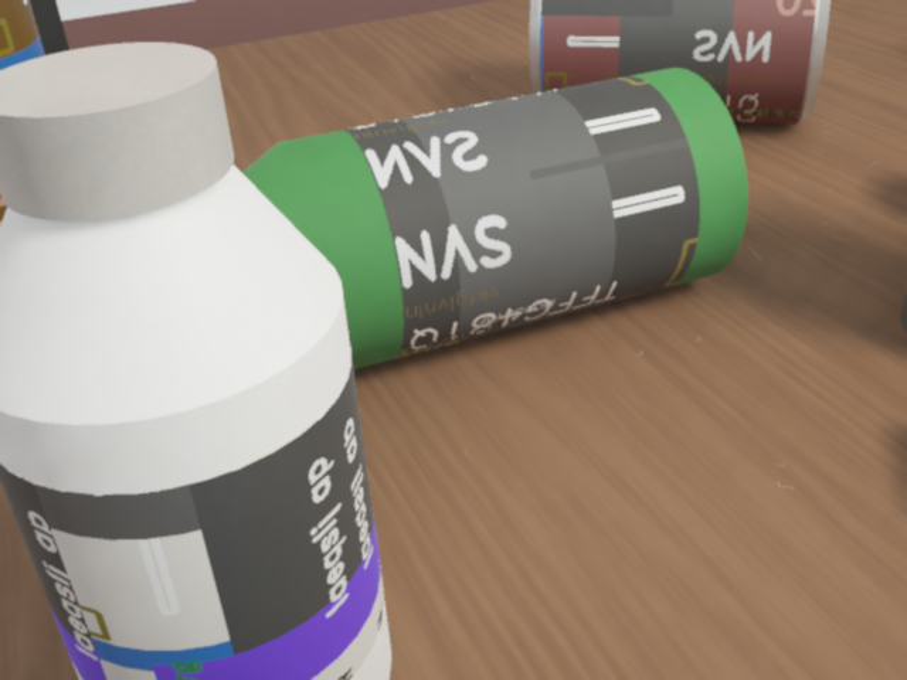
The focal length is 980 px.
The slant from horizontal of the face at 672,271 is 62°.
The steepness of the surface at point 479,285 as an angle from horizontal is 88°.
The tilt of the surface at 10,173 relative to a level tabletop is 89°.
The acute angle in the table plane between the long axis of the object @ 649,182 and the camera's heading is 71°.
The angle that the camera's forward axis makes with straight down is 58°.
